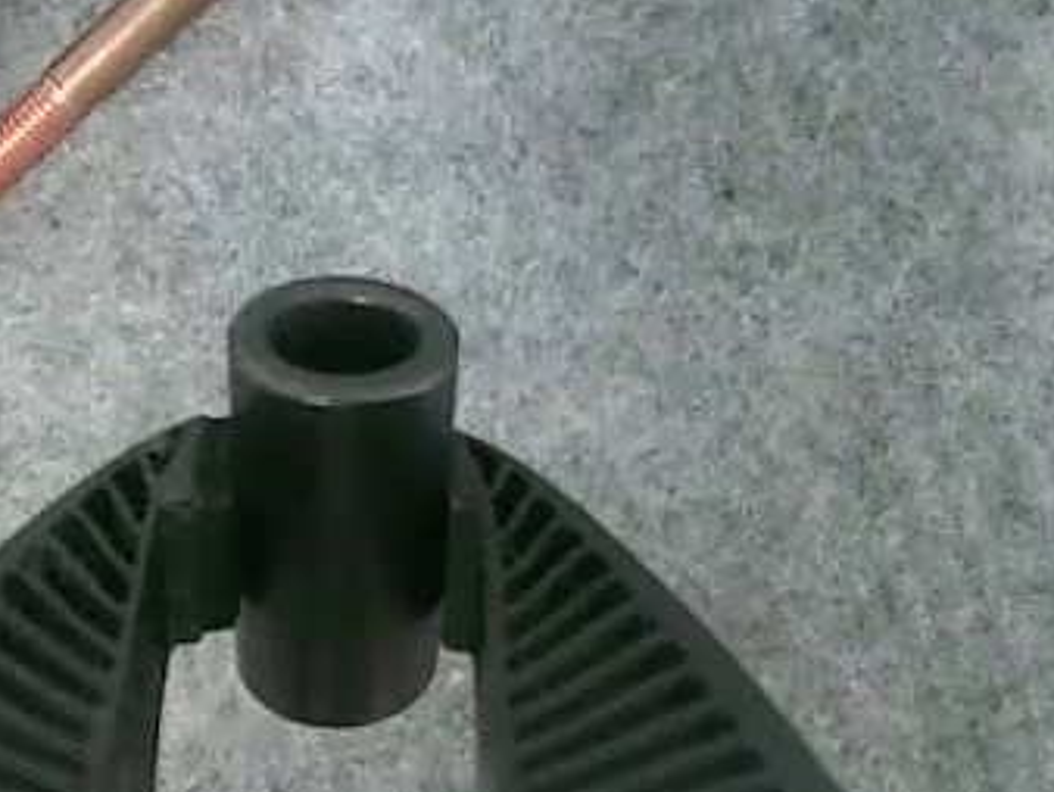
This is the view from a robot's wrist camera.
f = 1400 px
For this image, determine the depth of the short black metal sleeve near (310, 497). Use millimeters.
118 millimeters
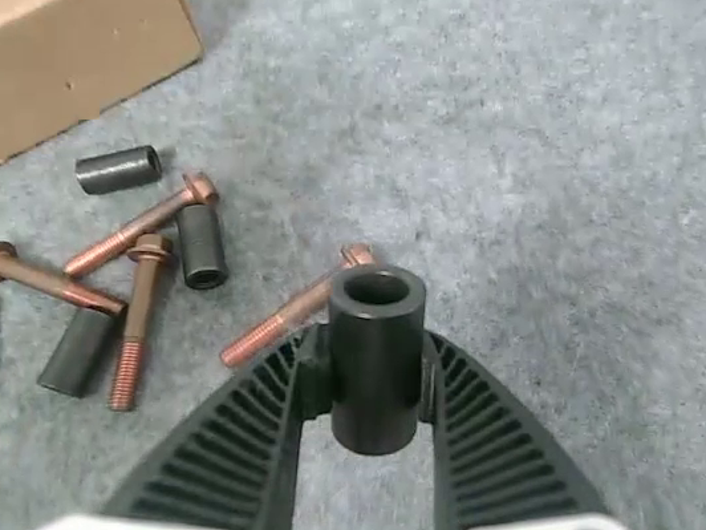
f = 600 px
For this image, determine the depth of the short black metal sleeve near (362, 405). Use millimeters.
125 millimeters
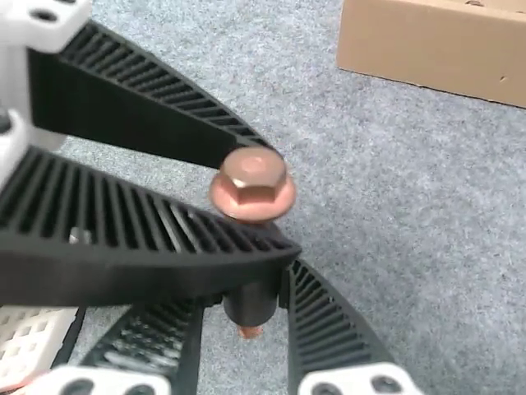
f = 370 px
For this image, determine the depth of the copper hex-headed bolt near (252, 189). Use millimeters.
82 millimeters
